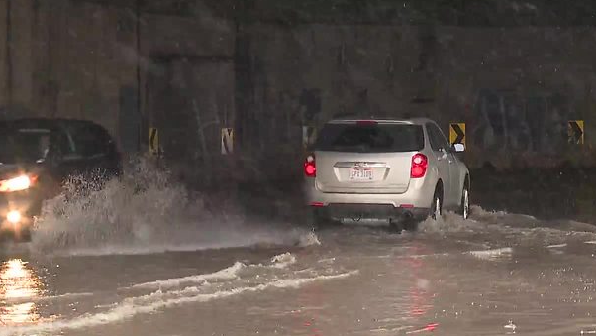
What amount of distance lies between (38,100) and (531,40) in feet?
66.3

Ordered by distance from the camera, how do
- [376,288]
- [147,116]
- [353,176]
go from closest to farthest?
[376,288] < [353,176] < [147,116]

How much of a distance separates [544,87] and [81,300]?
3628 centimetres

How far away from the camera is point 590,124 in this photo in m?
47.0

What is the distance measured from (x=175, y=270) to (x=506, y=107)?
1311 inches

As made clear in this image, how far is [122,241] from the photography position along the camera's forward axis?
60.7 ft

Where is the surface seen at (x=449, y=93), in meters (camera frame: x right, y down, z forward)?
(4.78, -2.34, 47.18)

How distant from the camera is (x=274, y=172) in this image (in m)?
35.5

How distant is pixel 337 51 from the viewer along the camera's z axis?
150ft

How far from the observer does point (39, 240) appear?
719 inches

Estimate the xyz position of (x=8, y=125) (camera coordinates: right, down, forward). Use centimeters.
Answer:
(-385, -57, 1992)

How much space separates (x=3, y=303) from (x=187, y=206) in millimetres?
11214

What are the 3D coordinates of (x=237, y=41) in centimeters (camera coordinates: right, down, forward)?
(-175, -364, 4303)

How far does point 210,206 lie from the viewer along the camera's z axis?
25.1m

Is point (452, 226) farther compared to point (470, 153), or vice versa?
point (470, 153)

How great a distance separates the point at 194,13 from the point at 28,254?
78.8 feet

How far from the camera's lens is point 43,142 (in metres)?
19.5

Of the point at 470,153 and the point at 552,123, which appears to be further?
the point at 552,123

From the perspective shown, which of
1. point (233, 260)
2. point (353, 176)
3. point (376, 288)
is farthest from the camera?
point (353, 176)

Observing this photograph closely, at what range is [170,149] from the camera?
136 ft

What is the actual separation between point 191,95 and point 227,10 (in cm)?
284

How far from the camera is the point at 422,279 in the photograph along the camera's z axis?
14581mm

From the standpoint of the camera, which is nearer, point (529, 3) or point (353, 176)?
point (353, 176)
